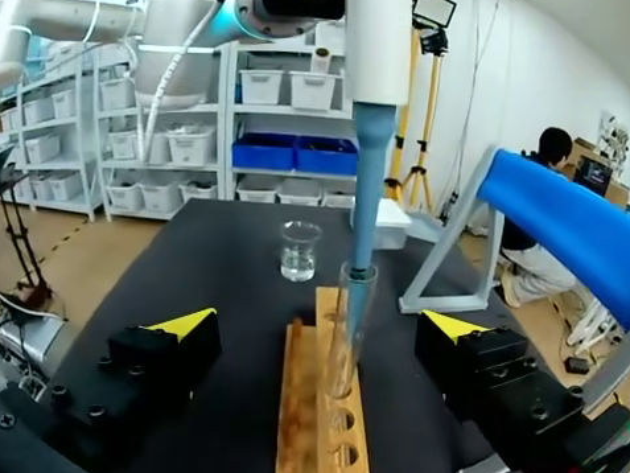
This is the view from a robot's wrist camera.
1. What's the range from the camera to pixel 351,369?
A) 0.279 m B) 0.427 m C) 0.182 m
C) 0.182 m
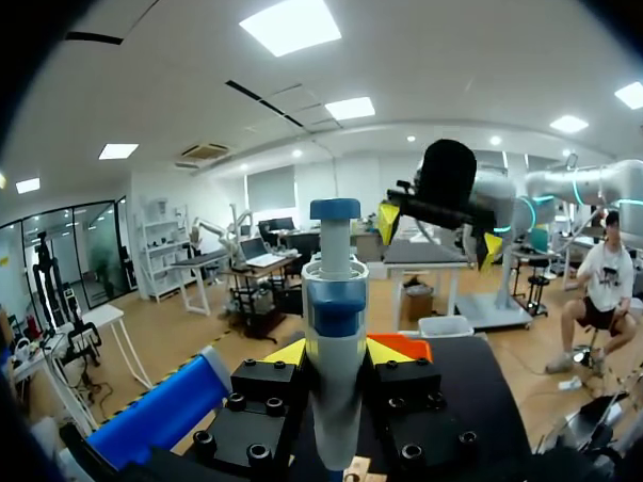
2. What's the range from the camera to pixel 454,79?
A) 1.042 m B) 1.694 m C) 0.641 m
B) 1.694 m
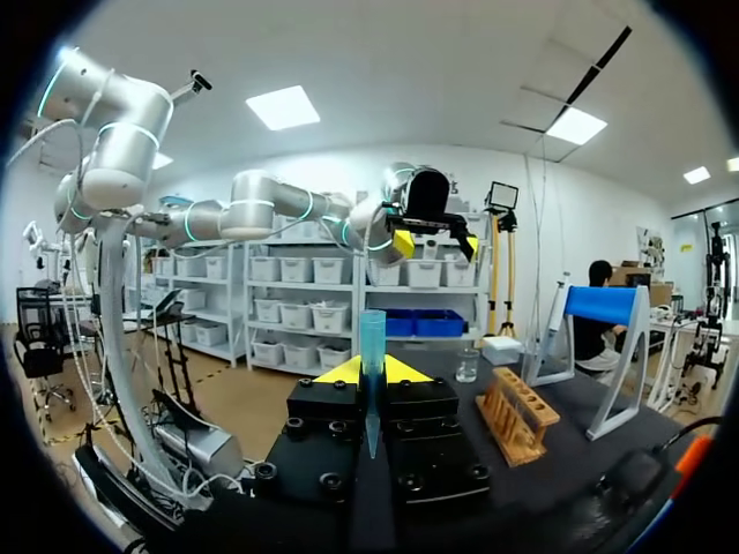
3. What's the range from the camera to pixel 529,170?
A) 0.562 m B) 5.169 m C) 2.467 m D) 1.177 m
C) 2.467 m
